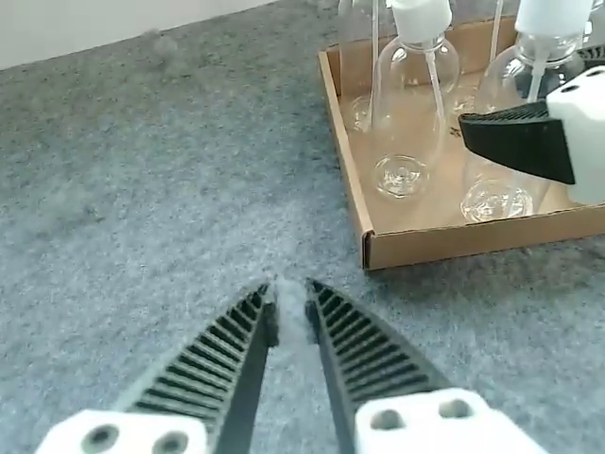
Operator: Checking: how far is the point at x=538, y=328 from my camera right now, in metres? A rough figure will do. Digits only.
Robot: 0.22
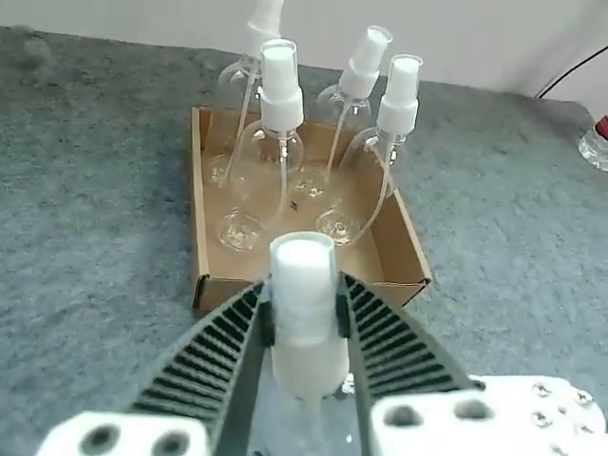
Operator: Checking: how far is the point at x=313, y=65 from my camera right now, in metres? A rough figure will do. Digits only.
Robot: 0.50
